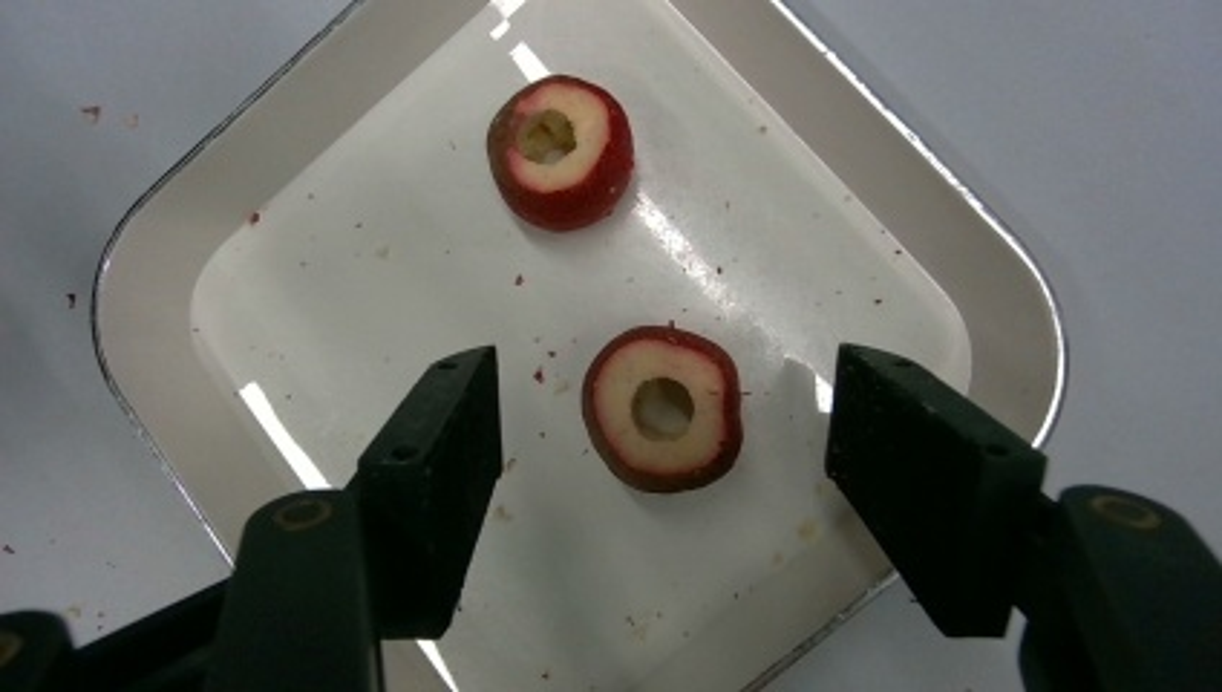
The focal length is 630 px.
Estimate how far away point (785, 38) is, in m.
0.117
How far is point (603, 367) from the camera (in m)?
0.111
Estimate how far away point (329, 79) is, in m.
0.134
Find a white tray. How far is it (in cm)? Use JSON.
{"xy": [324, 258], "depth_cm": 14.1}
